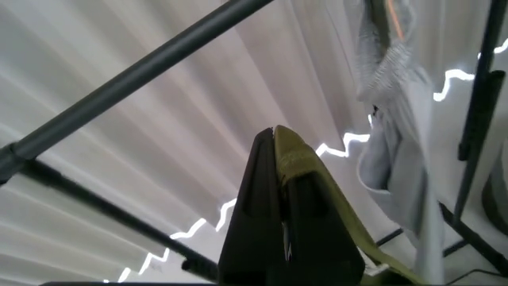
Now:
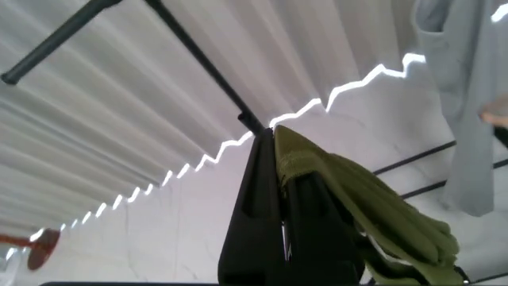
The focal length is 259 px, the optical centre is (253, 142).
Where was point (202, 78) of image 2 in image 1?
[139, 177]
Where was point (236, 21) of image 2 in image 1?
[174, 119]
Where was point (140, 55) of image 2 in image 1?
[61, 162]
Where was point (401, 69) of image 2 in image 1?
[343, 148]
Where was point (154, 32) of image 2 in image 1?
[78, 138]
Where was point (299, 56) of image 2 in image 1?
[245, 146]
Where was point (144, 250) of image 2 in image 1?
out of view
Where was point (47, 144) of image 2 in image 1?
out of view
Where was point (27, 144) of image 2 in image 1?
out of view
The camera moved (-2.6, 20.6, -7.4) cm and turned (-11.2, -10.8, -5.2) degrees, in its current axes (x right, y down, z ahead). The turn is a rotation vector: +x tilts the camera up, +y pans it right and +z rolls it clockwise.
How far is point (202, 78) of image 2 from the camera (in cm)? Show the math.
Match in image 1: (139, 177)
Lens distortion: small
With the camera's turn undone = (139, 177) rotated by (11.2, 10.8, 5.2) degrees = (194, 118)
Parallax in y = 118 - 78 = 40 px
Pixels from centre = 118 - 142 = -24 px
Depth = (focal length * move down - pixels from centre * move ahead) / parallax = (259 * 20.6 - (-24) * (-7.4)) / 40 = (5335.4 - 177.6) / 40 = 5157.8 / 40 = 128.9 cm
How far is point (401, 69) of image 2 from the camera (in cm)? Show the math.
Match in image 1: (343, 148)
Lens distortion: small
With the camera's turn undone = (343, 148) rotated by (11.2, 10.8, 5.2) degrees = (405, 107)
Parallax in y = 107 - 69 = 38 px
Pixels from centre = 107 - 142 = -35 px
Depth = (focal length * move down - pixels from centre * move ahead) / parallax = (259 * 20.6 - (-35) * (-7.4)) / 38 = (5335.4 - 259) / 38 = 5076.4 / 38 = 133.6 cm
